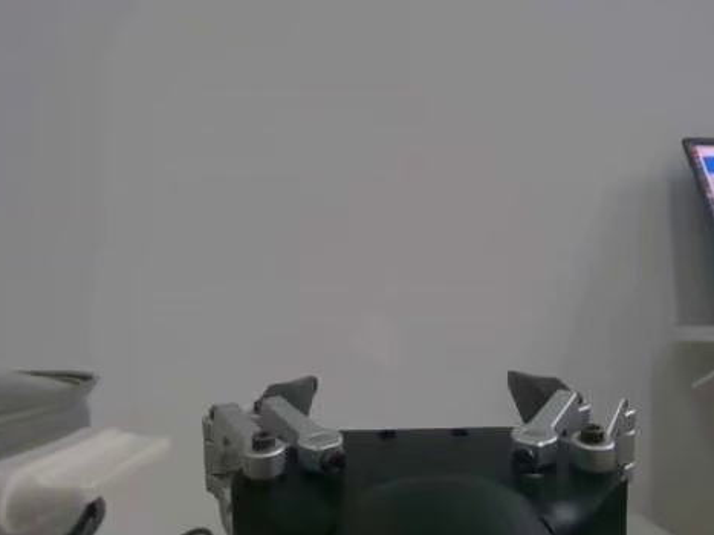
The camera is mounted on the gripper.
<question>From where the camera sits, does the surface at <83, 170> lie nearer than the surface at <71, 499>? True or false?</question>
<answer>False.</answer>
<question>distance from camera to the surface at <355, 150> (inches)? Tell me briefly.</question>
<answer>25.7in, roughly.</answer>
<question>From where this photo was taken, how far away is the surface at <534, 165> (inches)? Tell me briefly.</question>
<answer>Estimated at 26.3in.</answer>
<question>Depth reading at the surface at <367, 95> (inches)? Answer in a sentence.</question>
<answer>The depth is 25.9in.</answer>
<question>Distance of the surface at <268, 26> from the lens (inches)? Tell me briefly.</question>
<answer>25.7in or so.</answer>
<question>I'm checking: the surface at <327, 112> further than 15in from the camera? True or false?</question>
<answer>True.</answer>
